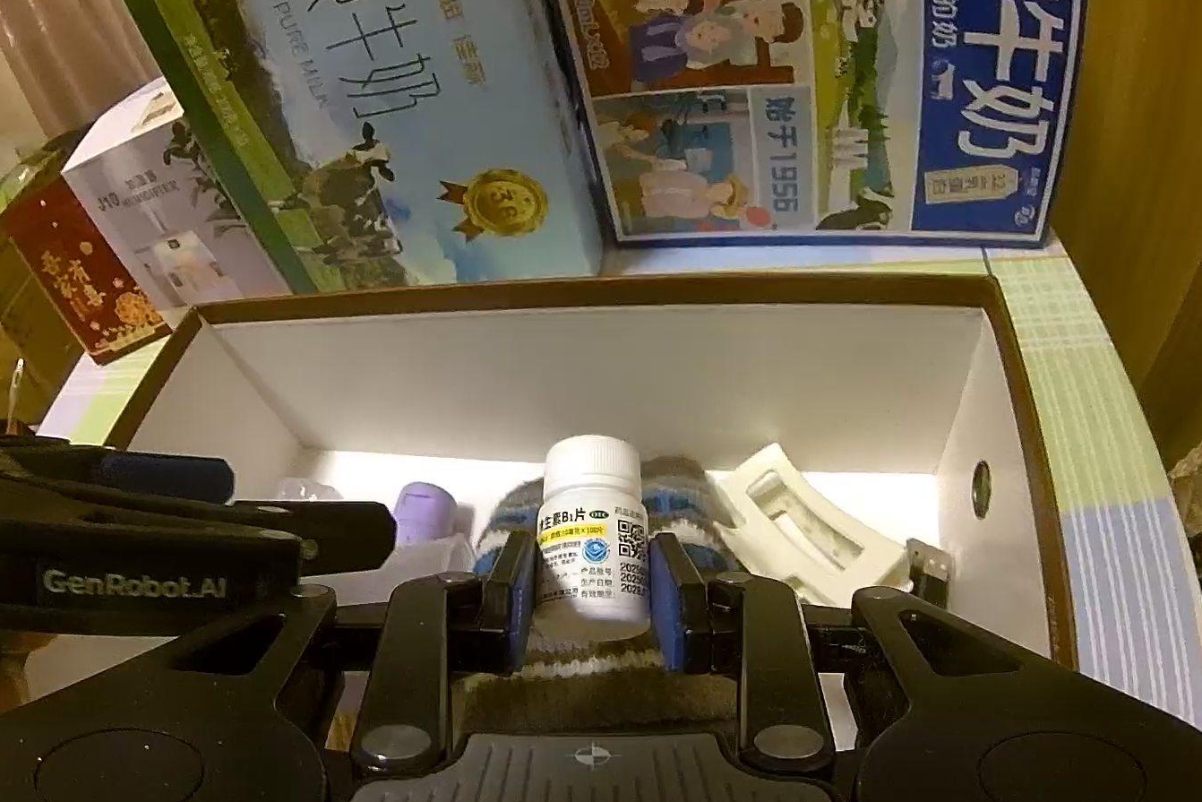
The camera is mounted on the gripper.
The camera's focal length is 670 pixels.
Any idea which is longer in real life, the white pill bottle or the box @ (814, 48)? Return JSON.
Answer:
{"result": "box"}
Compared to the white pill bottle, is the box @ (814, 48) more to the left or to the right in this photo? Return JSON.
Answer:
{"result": "right"}
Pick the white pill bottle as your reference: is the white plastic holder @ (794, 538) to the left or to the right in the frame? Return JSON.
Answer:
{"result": "right"}
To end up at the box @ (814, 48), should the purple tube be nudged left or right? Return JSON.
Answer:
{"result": "right"}
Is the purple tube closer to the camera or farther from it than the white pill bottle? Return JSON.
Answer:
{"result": "farther"}
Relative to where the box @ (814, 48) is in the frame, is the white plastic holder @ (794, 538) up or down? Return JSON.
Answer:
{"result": "down"}
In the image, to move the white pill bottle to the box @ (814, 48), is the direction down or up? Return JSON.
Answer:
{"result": "up"}
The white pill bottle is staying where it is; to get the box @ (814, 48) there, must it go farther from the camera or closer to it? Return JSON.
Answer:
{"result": "closer"}
